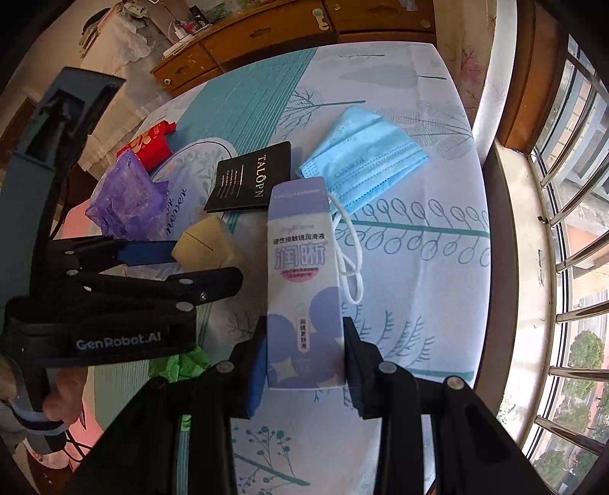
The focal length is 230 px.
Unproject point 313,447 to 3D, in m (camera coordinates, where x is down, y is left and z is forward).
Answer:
(0.115, -0.005, 0.112)

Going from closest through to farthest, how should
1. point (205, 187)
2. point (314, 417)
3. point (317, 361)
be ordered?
point (317, 361), point (314, 417), point (205, 187)

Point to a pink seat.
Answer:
[72, 225]

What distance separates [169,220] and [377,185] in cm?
20.4

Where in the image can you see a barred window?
(571,228)

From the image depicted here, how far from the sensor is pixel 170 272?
18.8cm

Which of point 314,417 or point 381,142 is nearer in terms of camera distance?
point 314,417

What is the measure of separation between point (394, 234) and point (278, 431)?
0.481ft

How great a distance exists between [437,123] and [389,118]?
4.2 centimetres

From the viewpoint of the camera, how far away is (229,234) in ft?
0.51

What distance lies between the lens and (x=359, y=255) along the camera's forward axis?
0.14 m

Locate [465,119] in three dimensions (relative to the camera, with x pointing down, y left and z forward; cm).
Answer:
(-12.3, -13.8, 13.6)

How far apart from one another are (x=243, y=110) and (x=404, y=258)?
0.815 ft

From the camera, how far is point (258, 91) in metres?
0.24

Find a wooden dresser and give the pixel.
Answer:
(266,34)

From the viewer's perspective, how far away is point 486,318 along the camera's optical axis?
0.10 m

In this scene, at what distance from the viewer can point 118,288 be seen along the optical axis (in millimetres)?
79

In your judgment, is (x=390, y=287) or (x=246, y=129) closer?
(x=390, y=287)

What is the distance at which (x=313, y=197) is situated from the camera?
0.399 ft

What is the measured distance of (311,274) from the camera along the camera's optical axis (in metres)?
0.11
